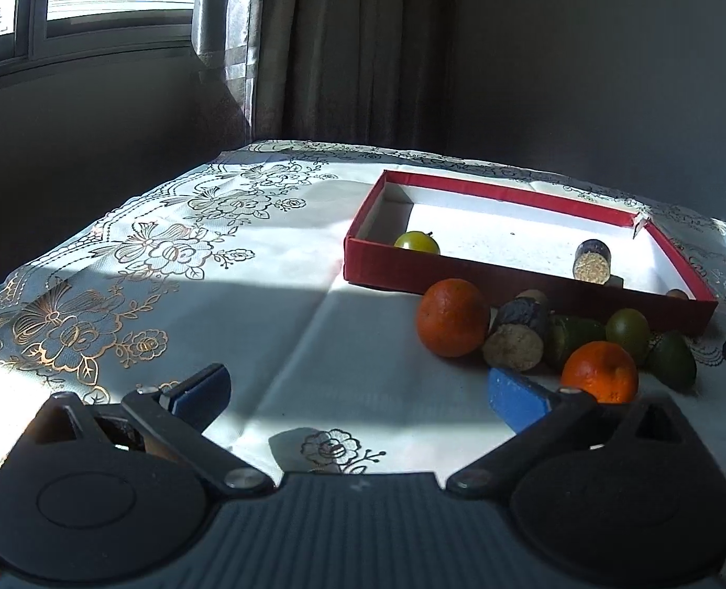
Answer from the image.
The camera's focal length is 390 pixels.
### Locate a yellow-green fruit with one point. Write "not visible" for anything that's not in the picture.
x=416, y=243

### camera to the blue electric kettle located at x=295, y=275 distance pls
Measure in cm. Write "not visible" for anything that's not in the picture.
not visible

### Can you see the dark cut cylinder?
yep

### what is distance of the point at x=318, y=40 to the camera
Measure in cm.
64.8

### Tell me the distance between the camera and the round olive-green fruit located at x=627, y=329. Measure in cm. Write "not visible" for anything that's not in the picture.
20.1

